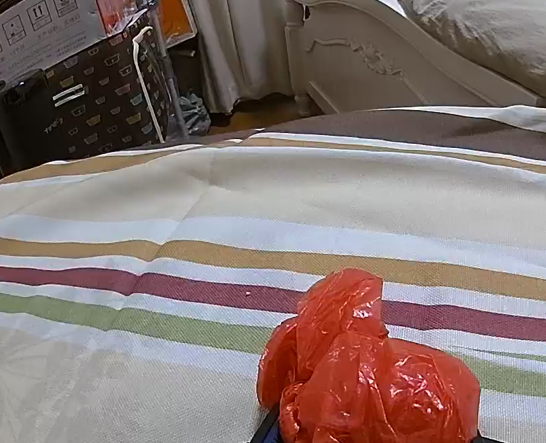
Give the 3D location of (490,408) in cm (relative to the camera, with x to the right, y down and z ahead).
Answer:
(6.6, 5.6, 10.4)

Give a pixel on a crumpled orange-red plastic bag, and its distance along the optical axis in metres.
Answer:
(361, 381), 0.081 metres

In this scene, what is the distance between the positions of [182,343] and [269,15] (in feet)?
5.679

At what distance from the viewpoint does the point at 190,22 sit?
140.7cm

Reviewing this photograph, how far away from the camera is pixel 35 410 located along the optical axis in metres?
0.138

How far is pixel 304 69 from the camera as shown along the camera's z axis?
1488 mm

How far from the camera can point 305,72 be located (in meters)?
1.500

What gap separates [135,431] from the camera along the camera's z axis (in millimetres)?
124

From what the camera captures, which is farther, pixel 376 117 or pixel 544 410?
pixel 376 117

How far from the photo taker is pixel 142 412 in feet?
0.423

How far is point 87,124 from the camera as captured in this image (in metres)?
0.855

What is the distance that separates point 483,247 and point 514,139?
4.02 inches

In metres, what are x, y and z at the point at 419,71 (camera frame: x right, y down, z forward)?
(0.233, -0.266, 0.648)

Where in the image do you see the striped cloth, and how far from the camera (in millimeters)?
[158, 233], 205 millimeters

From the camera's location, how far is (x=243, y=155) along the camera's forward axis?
23.6 centimetres

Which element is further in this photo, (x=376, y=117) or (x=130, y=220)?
(x=376, y=117)

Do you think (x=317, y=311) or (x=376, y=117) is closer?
(x=317, y=311)

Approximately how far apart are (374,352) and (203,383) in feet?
0.234

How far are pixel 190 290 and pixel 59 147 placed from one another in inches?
21.98
